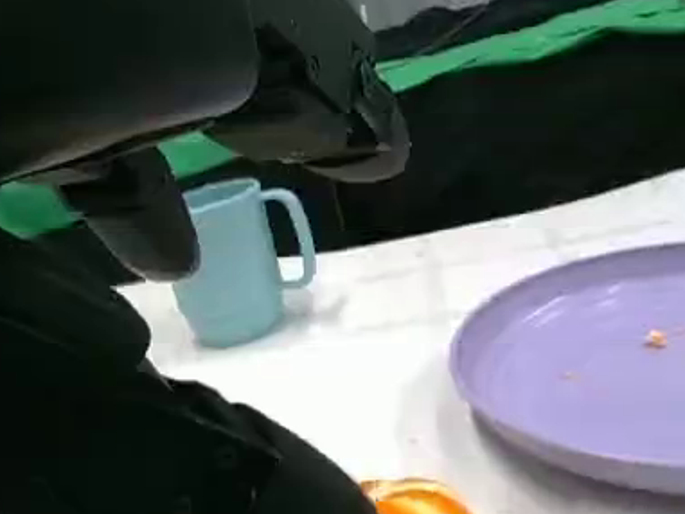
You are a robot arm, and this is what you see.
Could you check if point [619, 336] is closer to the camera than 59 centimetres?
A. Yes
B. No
A.
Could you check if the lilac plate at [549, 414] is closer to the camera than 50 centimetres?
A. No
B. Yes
B.
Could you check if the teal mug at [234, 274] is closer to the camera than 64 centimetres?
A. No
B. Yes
B.
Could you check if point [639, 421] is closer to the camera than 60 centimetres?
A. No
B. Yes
B.
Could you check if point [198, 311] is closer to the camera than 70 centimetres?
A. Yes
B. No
A.
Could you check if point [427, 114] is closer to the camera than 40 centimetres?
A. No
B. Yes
A.
